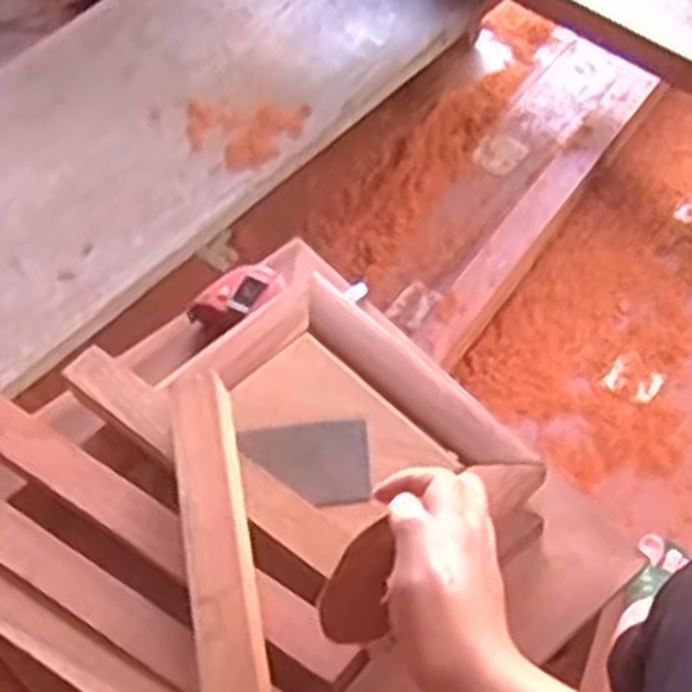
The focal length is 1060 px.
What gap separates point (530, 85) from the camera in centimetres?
172.8

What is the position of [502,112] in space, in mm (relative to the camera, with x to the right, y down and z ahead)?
(242, -352, 1669)

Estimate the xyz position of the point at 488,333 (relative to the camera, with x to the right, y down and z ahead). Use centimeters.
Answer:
(19.6, -1.6, 145.1)

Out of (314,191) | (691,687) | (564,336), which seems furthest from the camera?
(314,191)

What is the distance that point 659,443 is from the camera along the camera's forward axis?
4.310 ft

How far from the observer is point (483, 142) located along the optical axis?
163.4 centimetres

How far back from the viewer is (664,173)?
158.6 centimetres

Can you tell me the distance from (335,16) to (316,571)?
1149mm

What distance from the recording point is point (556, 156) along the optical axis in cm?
159.9

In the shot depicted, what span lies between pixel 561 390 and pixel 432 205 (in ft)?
1.12

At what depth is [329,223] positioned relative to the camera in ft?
5.27

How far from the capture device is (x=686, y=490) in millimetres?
1292

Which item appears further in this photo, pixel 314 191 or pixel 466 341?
pixel 314 191

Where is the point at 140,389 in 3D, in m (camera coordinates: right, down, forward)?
(-0.133, 0.031, 0.728)

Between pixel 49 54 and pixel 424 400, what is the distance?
1.13 metres

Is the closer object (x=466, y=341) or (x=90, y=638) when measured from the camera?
(x=90, y=638)

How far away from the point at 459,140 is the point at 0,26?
31.56 inches

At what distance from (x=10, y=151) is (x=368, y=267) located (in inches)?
20.04

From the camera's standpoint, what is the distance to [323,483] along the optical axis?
0.71m

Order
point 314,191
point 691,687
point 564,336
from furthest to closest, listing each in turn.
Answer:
1. point 314,191
2. point 564,336
3. point 691,687

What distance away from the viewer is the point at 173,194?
4.916ft

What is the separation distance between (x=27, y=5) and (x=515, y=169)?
86.6 centimetres
